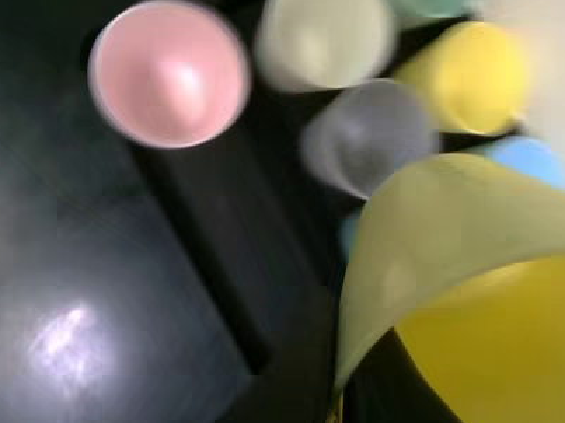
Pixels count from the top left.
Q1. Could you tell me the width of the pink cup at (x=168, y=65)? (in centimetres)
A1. 8.1 centimetres.

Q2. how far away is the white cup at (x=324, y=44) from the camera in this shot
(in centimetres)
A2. 28.0 centimetres.

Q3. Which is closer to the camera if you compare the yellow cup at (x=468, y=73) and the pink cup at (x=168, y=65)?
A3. The pink cup.

